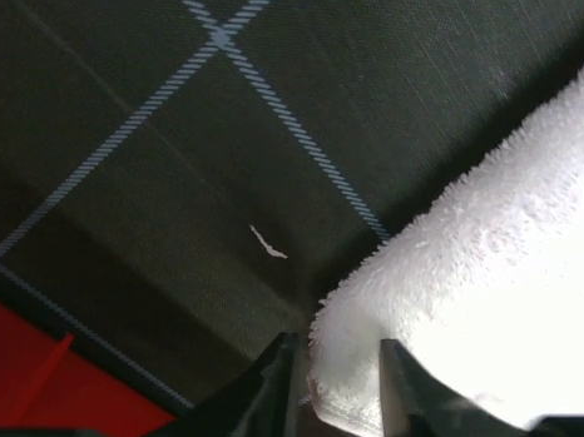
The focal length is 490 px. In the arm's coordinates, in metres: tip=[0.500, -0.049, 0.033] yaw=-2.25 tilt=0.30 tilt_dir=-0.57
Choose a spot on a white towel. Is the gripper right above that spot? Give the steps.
White towel: at (572, 279)
Spot straight below the gripper: (338, 342)
Offset right in the picture ≈ 0.066 m
Offset up in the picture ≈ 0.024 m
Picture right, in the arm's axes = (cos(yaw), sin(yaw)) = (cos(-2.25), sin(-2.25)) = (-0.628, -0.778)
Picture up, in the arm's axes = (-sin(yaw), cos(yaw)) = (0.778, -0.628)
Move = offset right * picture right + offset up * picture up = 0.066 * (-0.628, -0.778) + 0.024 * (0.778, -0.628) = (-0.023, -0.066) m
New position = tip + move = (0.500, -0.049) + (-0.023, -0.066) = (0.477, -0.115) m
Length of the move = sqrt((-0.023)^2 + (-0.066)^2) = 0.070 m
Lined up (within 0.02 m)? 0.070 >= 0.02, so no
